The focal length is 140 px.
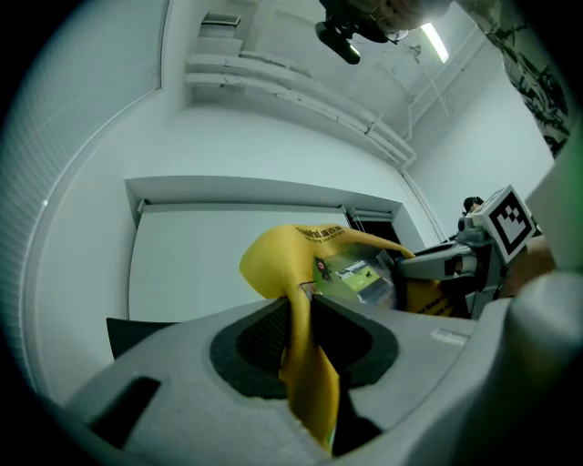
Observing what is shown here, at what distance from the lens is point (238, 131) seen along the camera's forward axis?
0.45 m

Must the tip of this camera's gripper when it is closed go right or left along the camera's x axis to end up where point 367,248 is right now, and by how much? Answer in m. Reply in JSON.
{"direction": "right", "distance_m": 0.102}

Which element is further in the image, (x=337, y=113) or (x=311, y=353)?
(x=337, y=113)

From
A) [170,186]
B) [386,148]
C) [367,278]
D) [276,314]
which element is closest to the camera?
[276,314]

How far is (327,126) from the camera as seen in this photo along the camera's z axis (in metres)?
0.63

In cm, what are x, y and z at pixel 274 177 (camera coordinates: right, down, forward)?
(-5.9, -16.0, 38.2)

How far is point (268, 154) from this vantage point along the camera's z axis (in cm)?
43.2

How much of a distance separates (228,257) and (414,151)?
1.67 m

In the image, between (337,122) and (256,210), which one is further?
(337,122)

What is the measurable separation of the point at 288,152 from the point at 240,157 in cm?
19.2

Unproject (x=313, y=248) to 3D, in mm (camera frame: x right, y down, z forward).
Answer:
(23, 20, 164)

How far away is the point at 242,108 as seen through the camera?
470 mm

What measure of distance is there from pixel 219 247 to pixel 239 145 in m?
0.35

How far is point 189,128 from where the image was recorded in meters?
0.37

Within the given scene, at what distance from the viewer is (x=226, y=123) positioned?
43.7 centimetres

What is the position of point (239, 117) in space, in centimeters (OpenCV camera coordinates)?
(-23.3, -48.0, 45.6)

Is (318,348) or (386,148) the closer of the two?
(318,348)

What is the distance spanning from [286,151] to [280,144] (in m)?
0.05

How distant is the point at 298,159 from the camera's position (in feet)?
1.56

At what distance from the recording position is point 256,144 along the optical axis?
1.444ft

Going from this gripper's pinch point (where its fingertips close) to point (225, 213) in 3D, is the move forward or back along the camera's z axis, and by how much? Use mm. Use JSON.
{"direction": "forward", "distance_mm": 257}

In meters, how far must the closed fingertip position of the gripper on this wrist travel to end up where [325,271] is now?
0.06

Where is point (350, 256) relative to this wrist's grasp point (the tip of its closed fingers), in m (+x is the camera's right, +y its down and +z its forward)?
(0.069, -0.020, 0.072)

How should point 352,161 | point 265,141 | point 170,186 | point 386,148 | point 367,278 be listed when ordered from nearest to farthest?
1. point 367,278
2. point 170,186
3. point 265,141
4. point 352,161
5. point 386,148

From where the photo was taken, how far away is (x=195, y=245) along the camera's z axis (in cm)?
30.5

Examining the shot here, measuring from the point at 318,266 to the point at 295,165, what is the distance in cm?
40.3

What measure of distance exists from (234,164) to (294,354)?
431 millimetres
